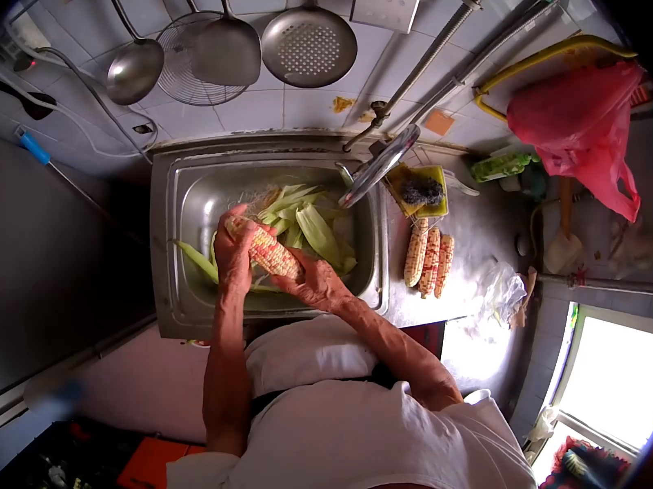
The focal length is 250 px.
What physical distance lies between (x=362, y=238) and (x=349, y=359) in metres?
0.425

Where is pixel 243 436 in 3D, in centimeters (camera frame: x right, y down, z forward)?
(-11.6, 27.9, 27.0)

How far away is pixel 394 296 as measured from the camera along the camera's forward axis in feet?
2.239

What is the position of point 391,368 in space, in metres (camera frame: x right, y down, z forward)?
(0.119, 0.219, 0.396)

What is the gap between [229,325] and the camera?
0.377 meters

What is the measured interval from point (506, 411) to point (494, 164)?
1.136m

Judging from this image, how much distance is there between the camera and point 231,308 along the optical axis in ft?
1.255

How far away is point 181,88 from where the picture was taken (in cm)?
27.2

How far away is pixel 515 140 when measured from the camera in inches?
20.67

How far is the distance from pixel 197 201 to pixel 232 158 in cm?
18.1

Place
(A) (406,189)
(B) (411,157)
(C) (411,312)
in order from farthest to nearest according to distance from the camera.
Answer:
(C) (411,312) → (B) (411,157) → (A) (406,189)

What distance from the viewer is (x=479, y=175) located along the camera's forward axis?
71.8cm

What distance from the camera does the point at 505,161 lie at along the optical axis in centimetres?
58.2

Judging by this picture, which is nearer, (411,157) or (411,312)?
(411,157)

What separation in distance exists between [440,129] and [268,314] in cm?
65.3

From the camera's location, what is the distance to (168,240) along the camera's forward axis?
22.38 inches

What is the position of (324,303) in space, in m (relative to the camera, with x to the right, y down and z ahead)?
(-0.002, 0.098, 0.410)

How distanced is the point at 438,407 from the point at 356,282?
0.436m

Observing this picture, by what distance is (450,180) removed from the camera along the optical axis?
0.691m

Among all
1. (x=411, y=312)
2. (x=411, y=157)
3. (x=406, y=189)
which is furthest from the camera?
(x=411, y=312)

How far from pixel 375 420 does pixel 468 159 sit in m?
0.850

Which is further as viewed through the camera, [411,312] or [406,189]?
[411,312]
